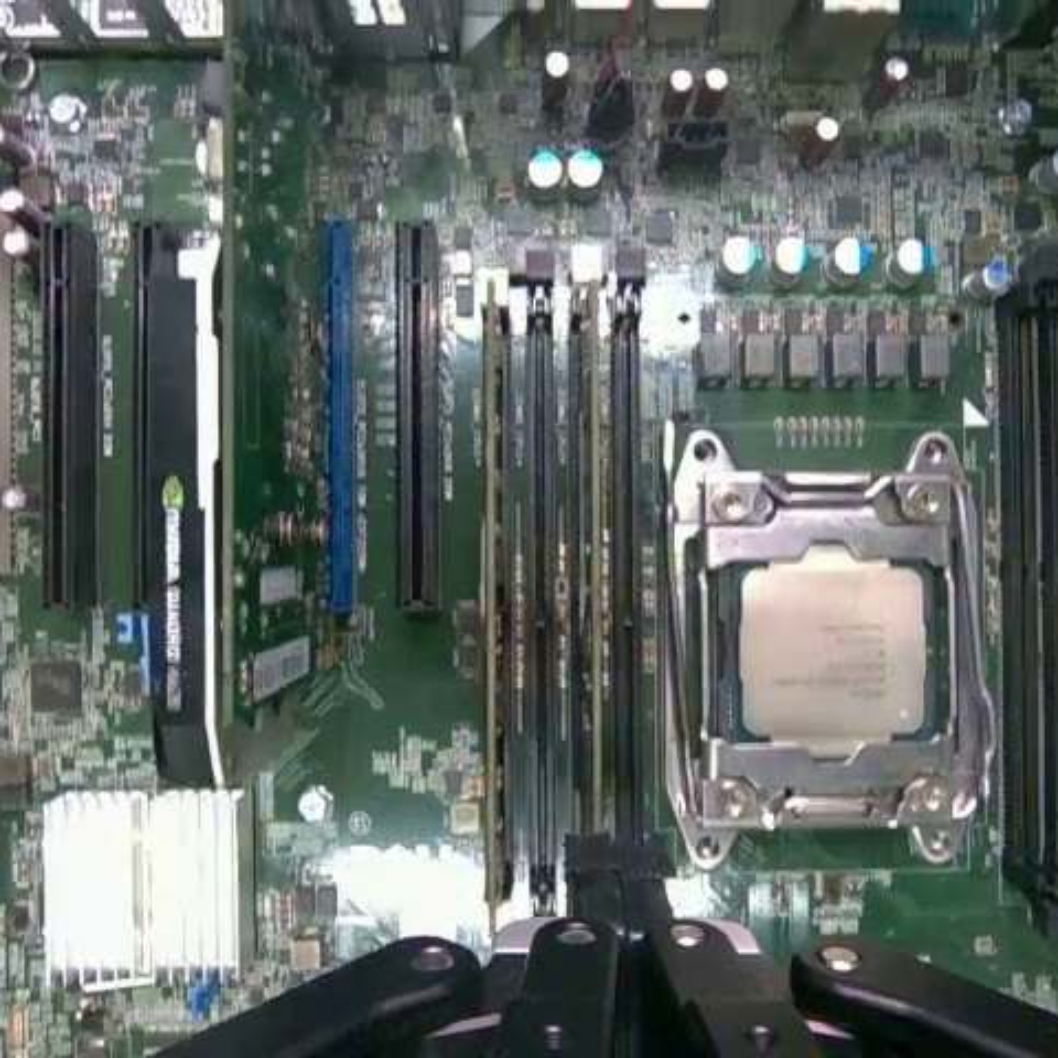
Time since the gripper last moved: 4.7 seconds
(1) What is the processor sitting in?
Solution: The processor is sitting in a socket with a metal frame.
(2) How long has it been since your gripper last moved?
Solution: It has been 4.7 seconds since my gripper last moved.
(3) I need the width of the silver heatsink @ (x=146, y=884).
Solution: around 43 mm
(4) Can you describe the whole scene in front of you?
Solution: I'm looking down at a green circuit board crowded with small components, with a processor in a metal frame on the right and long upright memory slots near the middle. On the left there are expansion slots, one of them blue, an installed card with a black and white edge, and a finned silver heatsink below it. My black gripper reaches in from the bottom, with its fingers near the lower end of the memory slots.
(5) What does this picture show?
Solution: It shows a robot gripper reaching over a green computer motherboard with a processor, memory slots and expansion slots.
